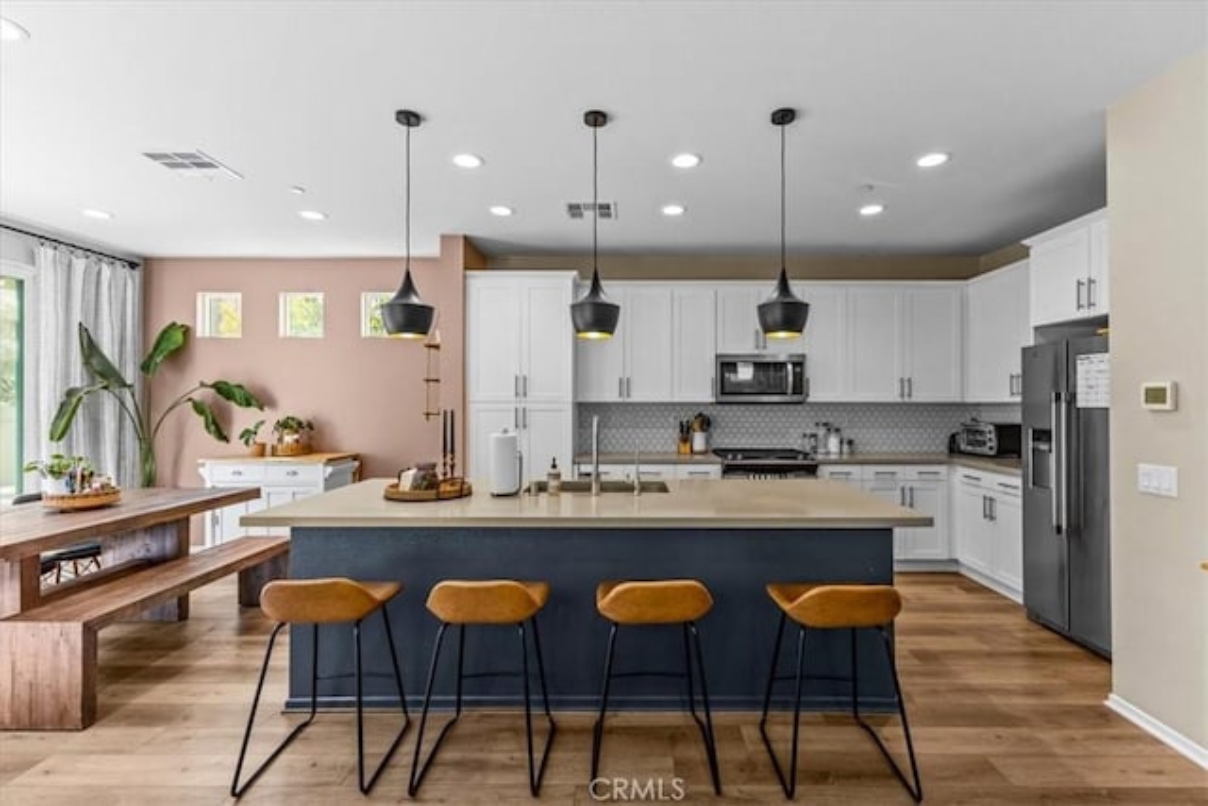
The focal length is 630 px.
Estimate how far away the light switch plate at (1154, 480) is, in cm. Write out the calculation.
Opposite edges: (1136, 480), (1178, 480)
Actual size ≈ 17.0 cm
Apparent size = 1178 − 1136 = 42 px
Depth = focal length × actual size ÷ apparent size = 630 × 17.0 ÷ 42 = 255.0 cm
